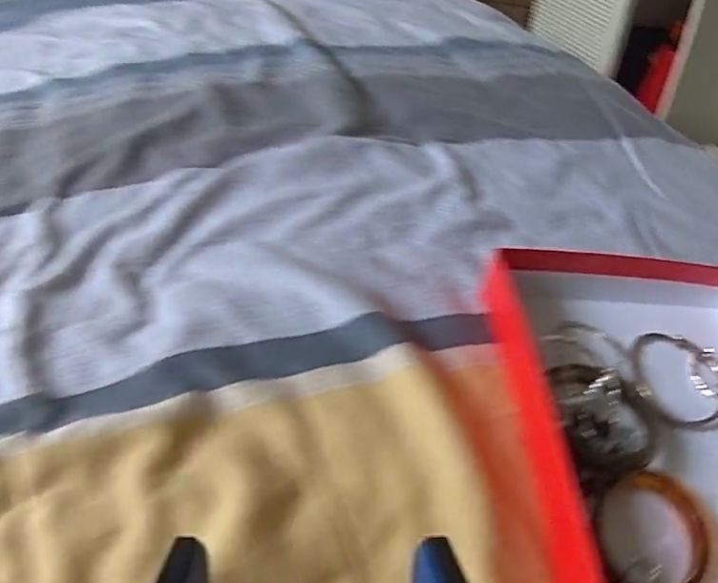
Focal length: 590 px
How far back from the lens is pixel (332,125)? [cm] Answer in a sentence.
Pixel (332,125) has a depth from the camera of 46.2 centimetres.
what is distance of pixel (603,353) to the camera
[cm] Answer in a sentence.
In this image, the depth of pixel (603,353) is roughly 32.7 centimetres.
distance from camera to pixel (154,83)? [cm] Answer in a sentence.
The depth at pixel (154,83) is 53.2 centimetres.
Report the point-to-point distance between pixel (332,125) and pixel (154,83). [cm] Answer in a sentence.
As the crow flies, pixel (332,125) to pixel (154,83) is 20.5 centimetres.
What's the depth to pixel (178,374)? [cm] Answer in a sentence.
The distance from the camera to pixel (178,374) comes out to 27.8 centimetres.
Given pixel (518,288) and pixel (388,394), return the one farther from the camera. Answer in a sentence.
In this photo, of pixel (518,288) and pixel (388,394), the more distant one is pixel (518,288).
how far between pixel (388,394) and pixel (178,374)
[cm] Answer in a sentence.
distance from pixel (388,394) to pixel (178,374) is roughly 10.4 centimetres
